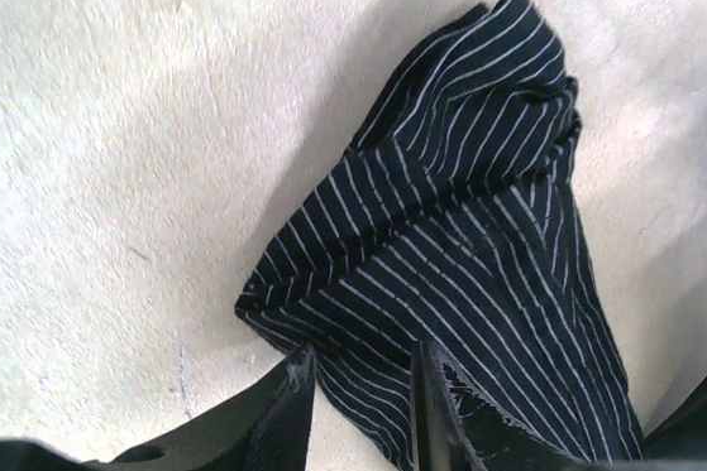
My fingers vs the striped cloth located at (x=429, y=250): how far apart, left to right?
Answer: It's 1.6 centimeters to the right.
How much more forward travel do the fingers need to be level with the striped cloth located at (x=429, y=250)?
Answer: Around 3.2 centimeters to go.
